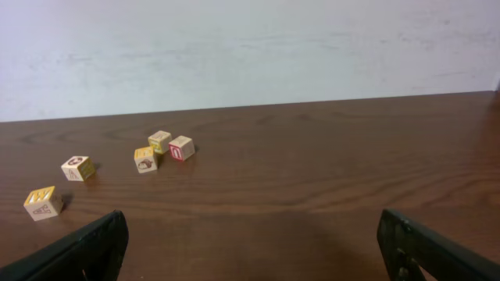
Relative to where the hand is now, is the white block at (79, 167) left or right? left
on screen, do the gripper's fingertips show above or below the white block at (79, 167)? below
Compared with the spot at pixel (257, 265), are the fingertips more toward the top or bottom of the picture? top
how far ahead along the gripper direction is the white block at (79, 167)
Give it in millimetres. 268
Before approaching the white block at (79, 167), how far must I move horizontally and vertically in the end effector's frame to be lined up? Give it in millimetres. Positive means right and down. -267, 133
